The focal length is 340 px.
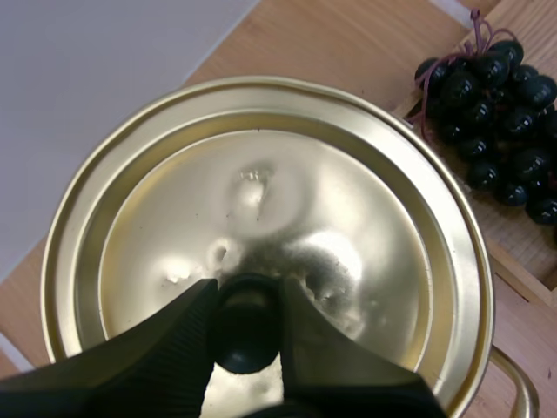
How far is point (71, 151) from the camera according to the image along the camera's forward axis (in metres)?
0.291

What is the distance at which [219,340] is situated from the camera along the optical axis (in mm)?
114

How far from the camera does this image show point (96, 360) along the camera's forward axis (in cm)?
7.0

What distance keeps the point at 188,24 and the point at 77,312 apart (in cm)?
24.8

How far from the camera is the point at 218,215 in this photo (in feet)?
0.454

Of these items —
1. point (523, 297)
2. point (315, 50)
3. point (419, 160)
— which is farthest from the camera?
point (315, 50)

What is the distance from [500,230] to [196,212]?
21.0cm

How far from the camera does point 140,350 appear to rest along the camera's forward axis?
0.075 metres

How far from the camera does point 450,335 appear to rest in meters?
0.126

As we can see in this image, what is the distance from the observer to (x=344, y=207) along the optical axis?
135 millimetres

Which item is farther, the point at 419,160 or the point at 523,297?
the point at 523,297

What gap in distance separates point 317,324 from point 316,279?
49mm

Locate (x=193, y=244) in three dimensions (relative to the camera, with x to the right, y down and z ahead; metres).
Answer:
(-0.037, 0.017, 0.140)

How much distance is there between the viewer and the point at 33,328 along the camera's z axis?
0.928ft

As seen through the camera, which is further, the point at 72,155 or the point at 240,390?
the point at 72,155

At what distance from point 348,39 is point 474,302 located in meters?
0.224

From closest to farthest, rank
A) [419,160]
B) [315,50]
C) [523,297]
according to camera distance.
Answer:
[419,160]
[523,297]
[315,50]

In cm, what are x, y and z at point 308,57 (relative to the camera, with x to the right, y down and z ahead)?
(2.1, -11.8, 27.3)

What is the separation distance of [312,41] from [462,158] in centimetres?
14.9

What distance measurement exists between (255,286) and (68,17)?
0.326 m

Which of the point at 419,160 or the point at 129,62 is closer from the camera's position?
the point at 419,160

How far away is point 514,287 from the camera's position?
0.234 metres

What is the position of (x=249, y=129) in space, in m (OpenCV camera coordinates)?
(-0.013, -0.030, 0.135)
